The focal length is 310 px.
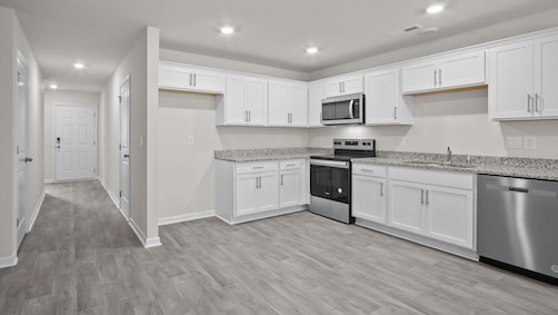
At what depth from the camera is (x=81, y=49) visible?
13.3 ft

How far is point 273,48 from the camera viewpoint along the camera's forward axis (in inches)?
167

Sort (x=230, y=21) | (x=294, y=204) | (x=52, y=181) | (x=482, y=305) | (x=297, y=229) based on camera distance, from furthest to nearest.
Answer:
(x=52, y=181), (x=294, y=204), (x=297, y=229), (x=230, y=21), (x=482, y=305)

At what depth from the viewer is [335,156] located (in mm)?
4962

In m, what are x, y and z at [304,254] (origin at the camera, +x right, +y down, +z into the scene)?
(0.25, 0.99, 3.30)

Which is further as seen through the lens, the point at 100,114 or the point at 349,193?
the point at 100,114

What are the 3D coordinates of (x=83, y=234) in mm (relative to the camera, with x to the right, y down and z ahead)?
(-2433, 950, 3760)

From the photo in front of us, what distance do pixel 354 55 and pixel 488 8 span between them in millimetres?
1887

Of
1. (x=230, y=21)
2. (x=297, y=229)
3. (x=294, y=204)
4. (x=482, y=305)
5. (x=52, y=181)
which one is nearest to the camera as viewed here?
(x=482, y=305)

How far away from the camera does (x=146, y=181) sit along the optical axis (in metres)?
3.35

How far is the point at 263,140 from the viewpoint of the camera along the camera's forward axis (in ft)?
17.2

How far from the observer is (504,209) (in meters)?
2.97

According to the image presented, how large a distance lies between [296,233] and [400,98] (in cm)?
219

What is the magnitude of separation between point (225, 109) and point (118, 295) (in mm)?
2756

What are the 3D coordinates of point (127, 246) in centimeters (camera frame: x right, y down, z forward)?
(-169, 98, 340)

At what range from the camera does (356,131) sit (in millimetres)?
5041

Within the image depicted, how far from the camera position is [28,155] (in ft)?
12.1

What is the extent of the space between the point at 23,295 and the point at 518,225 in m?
4.10

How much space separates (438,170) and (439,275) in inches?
42.3

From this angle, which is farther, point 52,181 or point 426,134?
point 52,181

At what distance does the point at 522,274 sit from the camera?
294 cm

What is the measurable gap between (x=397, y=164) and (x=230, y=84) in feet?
8.14

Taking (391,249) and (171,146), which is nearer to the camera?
(391,249)
